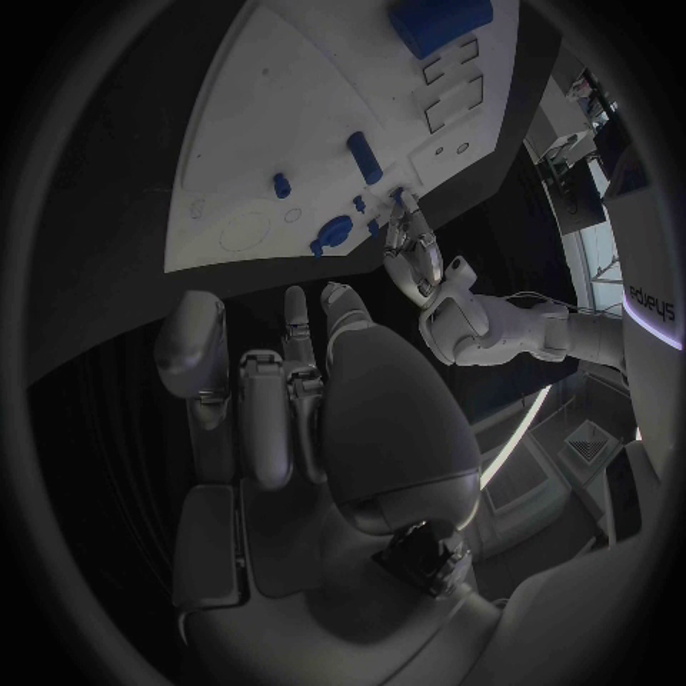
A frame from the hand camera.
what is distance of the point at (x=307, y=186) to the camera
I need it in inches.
about 7.3 inches
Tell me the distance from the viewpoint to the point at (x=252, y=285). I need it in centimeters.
about 37.7 centimeters
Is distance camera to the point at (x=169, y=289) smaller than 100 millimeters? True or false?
false
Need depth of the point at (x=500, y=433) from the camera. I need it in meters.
about 2.061 meters
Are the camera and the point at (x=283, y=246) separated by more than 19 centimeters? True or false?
true
